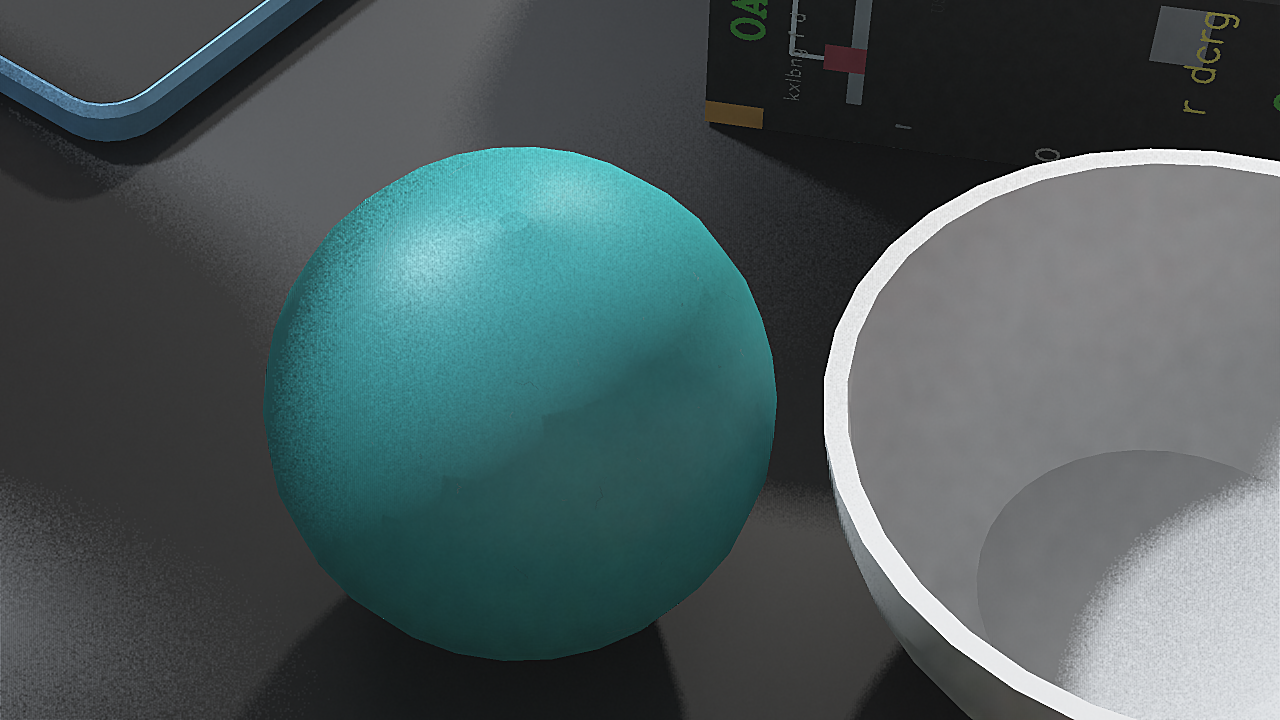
Operator: How far into the scene is the ball at pixel (x=519, y=403), counting from the camera? In inches, please. Answer in a sentence.
Robot: The ball at pixel (x=519, y=403) sits about 10.8 inches away.
Operator: How far into the scene is point (x=678, y=421), counting from the camera? In inches, please. Answer in a sentence.
Robot: Point (x=678, y=421) sits about 11.0 inches away.
Operator: How far into the scene is point (x=1071, y=580), counting from the camera? In inches, please. Answer in a sentence.
Robot: Point (x=1071, y=580) sits about 12.8 inches away.
Operator: How far into the scene is point (x=1076, y=682), counting from the camera? In inches, please. Answer in a sentence.
Robot: Point (x=1076, y=682) sits about 12.3 inches away.
Operator: How far into the scene is point (x=795, y=403), counting from the camera? In inches, please. Answer in a sentence.
Robot: Point (x=795, y=403) sits about 13.8 inches away.
Operator: How far into the scene is point (x=1088, y=83), counting from the camera? In inches, please. Answer in a sentence.
Robot: Point (x=1088, y=83) sits about 14.6 inches away.
Operator: Kindly provide the distance between point (x=795, y=403) and the ball at pixel (x=519, y=403). In inches, please. Tell me briefly.
Robot: About 3.4 inches apart.
